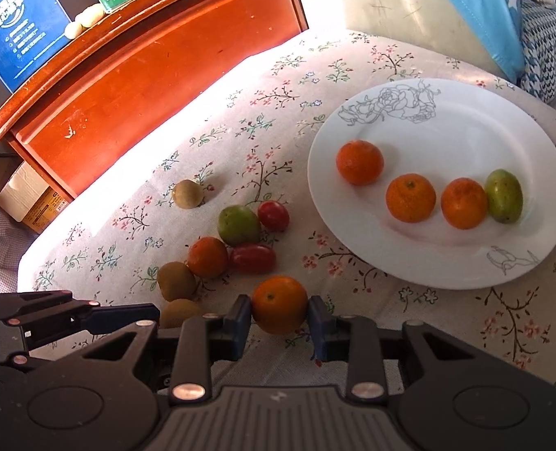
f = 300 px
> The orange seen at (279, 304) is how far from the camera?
Looks like 0.137 metres.
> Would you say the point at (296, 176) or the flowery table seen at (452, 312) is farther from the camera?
the point at (296, 176)
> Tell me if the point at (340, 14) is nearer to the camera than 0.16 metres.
No.
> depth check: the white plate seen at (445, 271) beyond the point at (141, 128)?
No.
